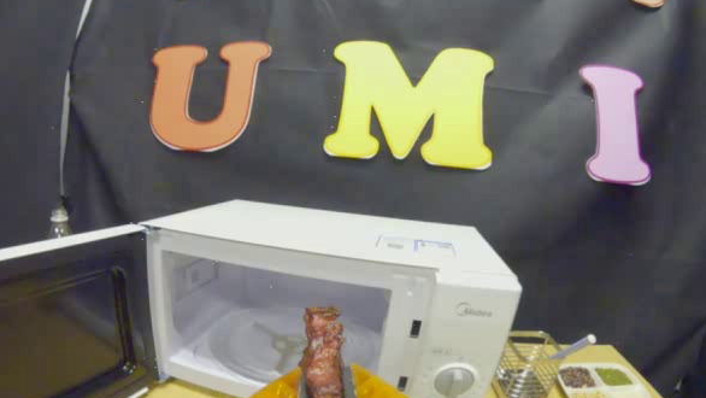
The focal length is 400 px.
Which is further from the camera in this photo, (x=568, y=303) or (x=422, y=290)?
(x=568, y=303)

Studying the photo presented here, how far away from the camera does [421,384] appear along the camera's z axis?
0.343 meters

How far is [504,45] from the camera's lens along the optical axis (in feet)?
2.489

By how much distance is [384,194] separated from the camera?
2.633ft

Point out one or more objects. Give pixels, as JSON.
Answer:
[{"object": "microwave oven", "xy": [331, 294]}]

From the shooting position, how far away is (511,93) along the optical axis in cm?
76.0

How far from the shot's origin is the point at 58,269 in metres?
0.291

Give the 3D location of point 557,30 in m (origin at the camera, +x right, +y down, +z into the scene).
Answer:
(0.485, -0.447, 0.728)

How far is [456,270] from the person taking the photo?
13.99 inches

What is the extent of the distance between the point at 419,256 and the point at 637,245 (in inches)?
26.63

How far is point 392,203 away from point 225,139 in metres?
0.393

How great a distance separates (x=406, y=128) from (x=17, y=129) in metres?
0.936

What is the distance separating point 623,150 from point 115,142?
1165 millimetres

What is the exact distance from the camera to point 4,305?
0.738 ft

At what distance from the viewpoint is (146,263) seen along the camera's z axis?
0.406 meters

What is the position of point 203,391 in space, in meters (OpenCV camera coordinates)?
(-0.200, 0.298, 0.435)

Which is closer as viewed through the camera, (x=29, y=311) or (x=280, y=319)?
(x=29, y=311)

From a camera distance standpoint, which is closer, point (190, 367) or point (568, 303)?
point (190, 367)
